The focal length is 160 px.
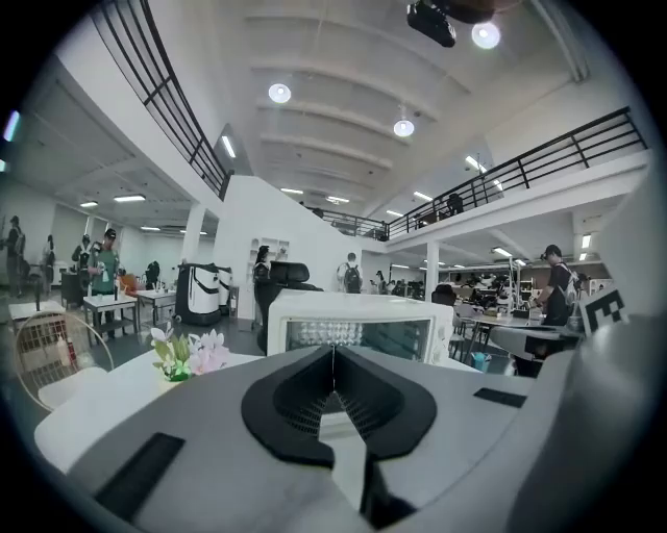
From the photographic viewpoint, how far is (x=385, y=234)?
23.047 feet

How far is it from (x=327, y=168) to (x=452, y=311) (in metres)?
8.125

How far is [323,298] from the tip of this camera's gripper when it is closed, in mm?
284

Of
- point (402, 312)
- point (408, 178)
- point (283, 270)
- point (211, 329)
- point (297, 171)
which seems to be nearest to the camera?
point (402, 312)

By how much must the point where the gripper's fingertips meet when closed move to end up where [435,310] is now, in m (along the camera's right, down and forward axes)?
(0.230, 0.050, 0.217)

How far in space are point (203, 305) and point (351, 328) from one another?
3005mm

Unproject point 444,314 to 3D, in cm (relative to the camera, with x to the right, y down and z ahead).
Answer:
(27.3, 11.9, 33.4)

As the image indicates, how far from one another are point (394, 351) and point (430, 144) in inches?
255.70

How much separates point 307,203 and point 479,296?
957.5 cm

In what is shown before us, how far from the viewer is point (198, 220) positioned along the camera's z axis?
276.7 centimetres

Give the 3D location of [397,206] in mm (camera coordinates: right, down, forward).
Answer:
(3784, -3607, 8647)

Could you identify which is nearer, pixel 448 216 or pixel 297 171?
pixel 448 216

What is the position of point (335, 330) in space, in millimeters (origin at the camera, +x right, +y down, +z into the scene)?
(4, 221, 524)

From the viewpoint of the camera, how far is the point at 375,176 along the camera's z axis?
7.109m

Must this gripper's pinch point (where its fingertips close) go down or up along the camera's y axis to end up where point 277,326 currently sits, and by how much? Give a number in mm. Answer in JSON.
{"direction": "down", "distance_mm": 43}

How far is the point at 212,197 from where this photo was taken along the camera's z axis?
309.2 cm

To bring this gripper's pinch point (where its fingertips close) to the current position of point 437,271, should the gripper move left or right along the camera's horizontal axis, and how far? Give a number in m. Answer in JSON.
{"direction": "right", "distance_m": 3.006}

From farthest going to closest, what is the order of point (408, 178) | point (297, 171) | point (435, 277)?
point (297, 171) → point (408, 178) → point (435, 277)

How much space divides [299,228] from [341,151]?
13.778ft

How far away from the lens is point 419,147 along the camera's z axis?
4.555 metres

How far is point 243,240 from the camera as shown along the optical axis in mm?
3696

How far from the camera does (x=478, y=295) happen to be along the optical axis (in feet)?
9.497

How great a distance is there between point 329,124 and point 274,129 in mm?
2152

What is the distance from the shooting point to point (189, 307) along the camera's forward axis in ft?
7.027

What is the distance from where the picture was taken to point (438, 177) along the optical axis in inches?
220.67

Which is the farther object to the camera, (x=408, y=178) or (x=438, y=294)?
(x=408, y=178)

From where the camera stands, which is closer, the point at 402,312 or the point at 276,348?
the point at 276,348
